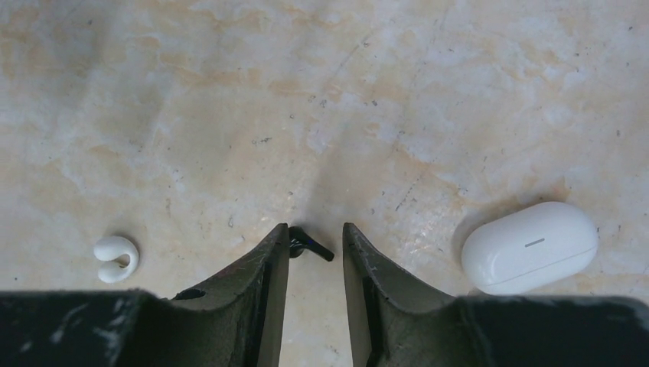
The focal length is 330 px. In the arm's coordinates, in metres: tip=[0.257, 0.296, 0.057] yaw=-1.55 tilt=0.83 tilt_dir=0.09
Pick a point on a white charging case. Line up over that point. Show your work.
White charging case: at (530, 248)
Where the gripper would land: (322, 218)
Gap right in the image ≈ 0.106 m
Gap up in the image ≈ -0.011 m
Image right, in the arm's axes = (cos(yaw), sin(yaw)) = (cos(-1.55), sin(-1.55)) = (0.021, -1.000)
Image up, in the arm's axes = (-sin(yaw), cos(yaw)) = (1.000, 0.021)
Move = gap right × image right + gap up × image up = 0.106 × (0.021, -1.000) + (-0.011) × (1.000, 0.021) = (-0.009, -0.106) m
Goal = tip + move = (0.257, 0.296) + (-0.009, -0.106) = (0.248, 0.190) m
Length of the move = √((-0.009)² + (-0.106)²) = 0.106 m
Lined up before moving (within 0.02 m)? 0.106 ≥ 0.02, so no
